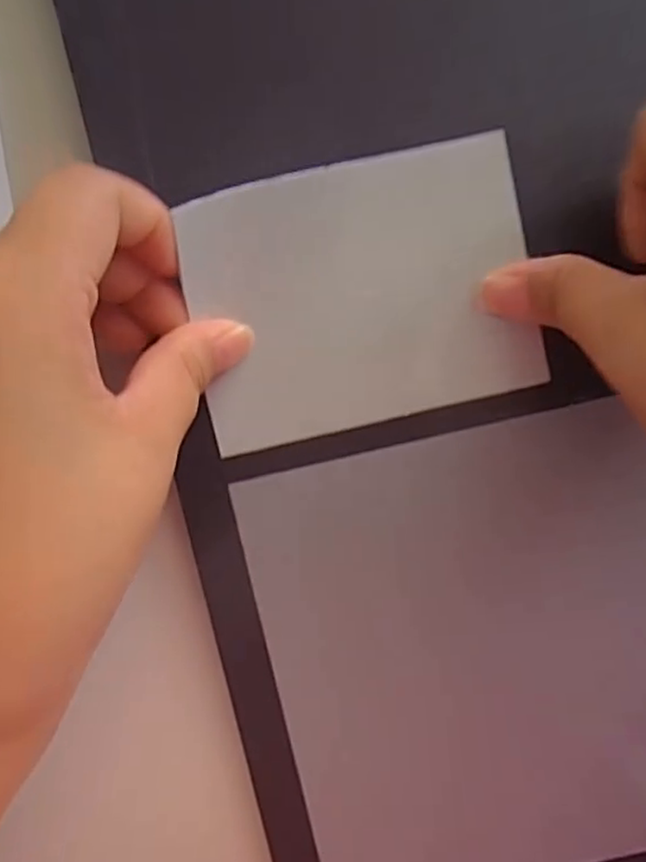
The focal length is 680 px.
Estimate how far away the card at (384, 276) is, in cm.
22.0
